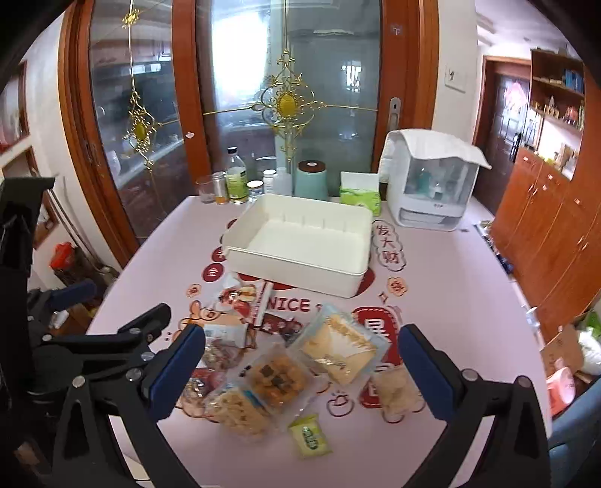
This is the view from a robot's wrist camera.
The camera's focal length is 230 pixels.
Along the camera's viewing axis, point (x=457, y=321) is 16.0 in out.
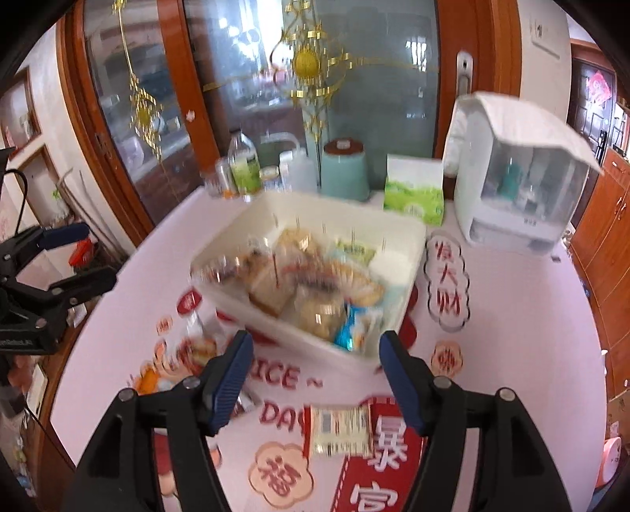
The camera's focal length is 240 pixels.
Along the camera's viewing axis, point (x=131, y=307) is 15.8 in out.
